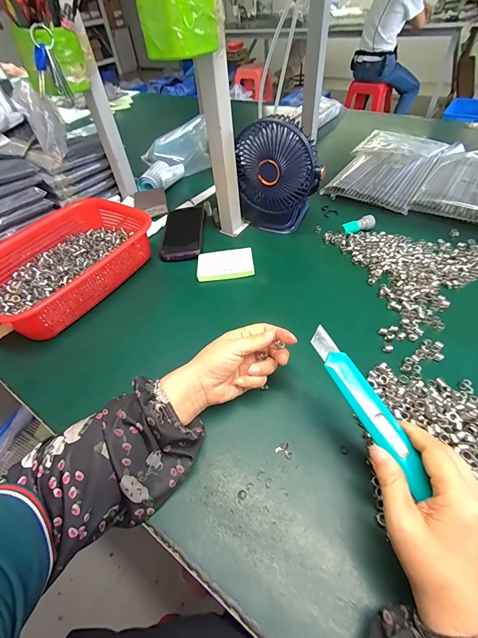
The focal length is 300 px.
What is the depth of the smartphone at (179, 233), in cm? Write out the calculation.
Edges: (182, 208), (182, 261)
Real span across the line of sight ≈ 10.3 cm
Span in the image = 261 − 208 = 53 px
Depth = focal length × real span / span in the image = 300 × 10.3 / 53 = 58.3 cm
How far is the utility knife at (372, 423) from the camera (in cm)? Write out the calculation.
Edges: (315, 331), (431, 496)
Real span across the line of sight ≈ 17.2 cm
Span in the image = √((431 − 315)² + (496 − 331)²) = 202 px
Depth = focal length × real span / span in the image = 300 × 17.2 / 202 = 25.5 cm
